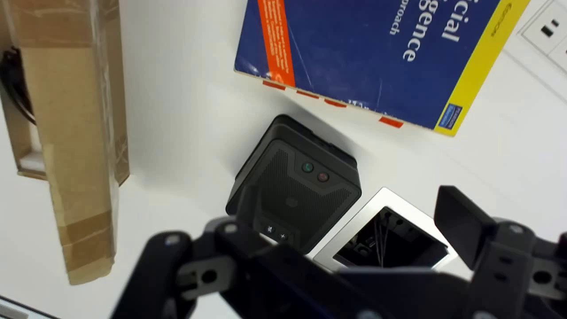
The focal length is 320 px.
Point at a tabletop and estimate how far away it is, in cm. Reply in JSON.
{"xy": [177, 146], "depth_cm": 42.2}
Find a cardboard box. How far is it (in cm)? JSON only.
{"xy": [73, 155], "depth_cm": 24.2}
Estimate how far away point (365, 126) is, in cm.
39.5
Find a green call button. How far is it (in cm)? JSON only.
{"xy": [308, 167], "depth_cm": 34.1}
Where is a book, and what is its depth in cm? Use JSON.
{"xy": [363, 58], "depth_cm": 31.7}
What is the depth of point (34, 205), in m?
0.48
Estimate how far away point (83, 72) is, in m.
0.22
